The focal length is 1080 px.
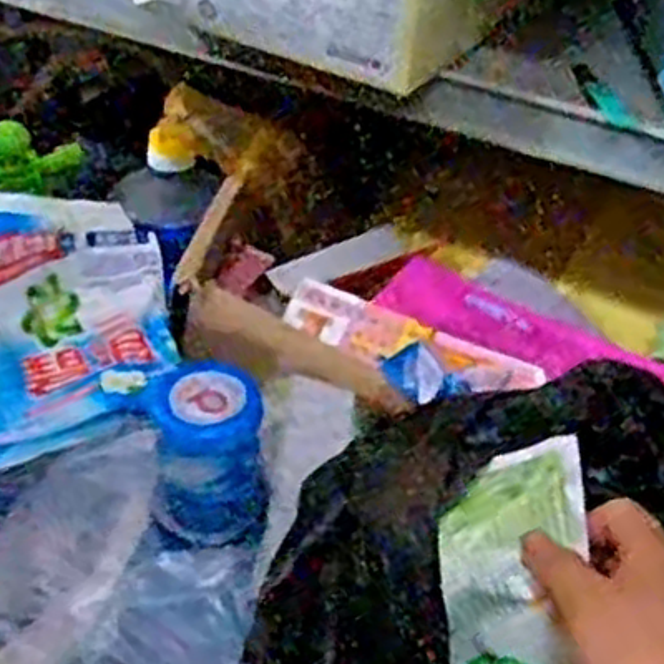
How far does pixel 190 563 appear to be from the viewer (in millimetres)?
570

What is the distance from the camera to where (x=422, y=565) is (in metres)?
0.53

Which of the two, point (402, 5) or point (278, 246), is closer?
point (402, 5)

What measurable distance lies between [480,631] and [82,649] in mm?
201

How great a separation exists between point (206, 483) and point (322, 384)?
16.0 cm

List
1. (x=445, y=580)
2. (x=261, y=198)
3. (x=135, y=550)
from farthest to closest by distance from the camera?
1. (x=261, y=198)
2. (x=135, y=550)
3. (x=445, y=580)

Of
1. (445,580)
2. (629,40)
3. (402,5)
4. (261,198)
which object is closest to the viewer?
(445,580)

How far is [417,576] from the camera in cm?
53.2

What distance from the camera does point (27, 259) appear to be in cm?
69.3

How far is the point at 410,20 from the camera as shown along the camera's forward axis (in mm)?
685

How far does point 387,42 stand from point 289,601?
0.36 meters

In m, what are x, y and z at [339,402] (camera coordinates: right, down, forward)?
(0.005, 0.046, 0.710)

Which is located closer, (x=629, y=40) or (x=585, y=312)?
(x=629, y=40)

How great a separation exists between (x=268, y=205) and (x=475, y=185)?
0.20m

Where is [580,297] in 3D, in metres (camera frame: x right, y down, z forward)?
(0.213, -0.029, 0.929)

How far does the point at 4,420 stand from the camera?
0.66 metres

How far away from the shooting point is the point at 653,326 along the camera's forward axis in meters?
0.89

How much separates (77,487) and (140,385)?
0.336ft

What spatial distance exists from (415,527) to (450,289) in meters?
0.38

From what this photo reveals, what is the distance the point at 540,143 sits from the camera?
2.444ft

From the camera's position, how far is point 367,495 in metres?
0.56

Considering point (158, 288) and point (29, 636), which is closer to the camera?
point (29, 636)

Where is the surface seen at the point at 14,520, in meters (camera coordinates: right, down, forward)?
(-0.186, 0.110, 0.639)
